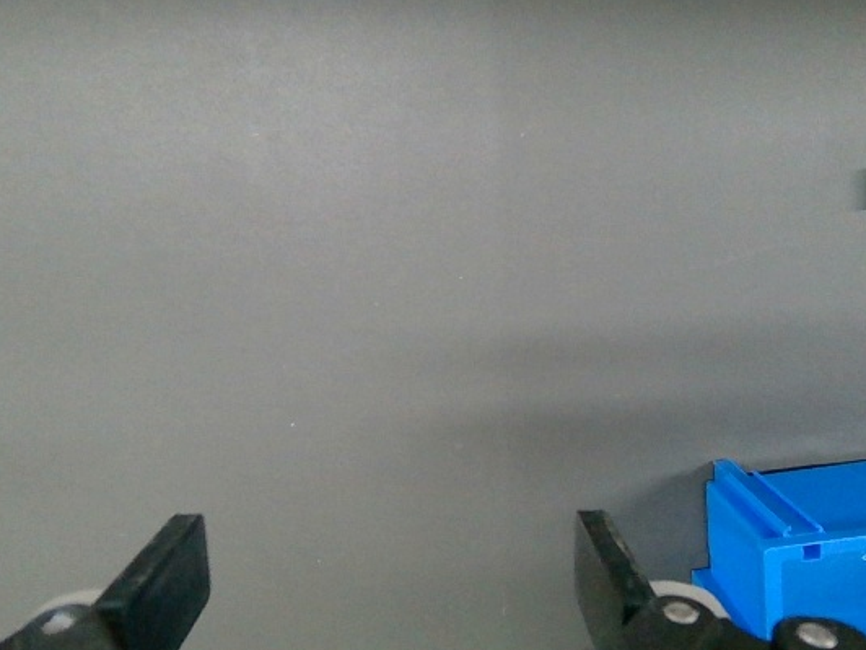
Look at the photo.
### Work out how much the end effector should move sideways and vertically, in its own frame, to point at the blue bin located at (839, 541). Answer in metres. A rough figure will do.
The alignment correction needed for the blue bin located at (839, 541) in the gripper's frame is 0.31 metres right and 0.13 metres down.

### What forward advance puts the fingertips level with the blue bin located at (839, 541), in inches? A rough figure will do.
12 inches in the pointing direction.

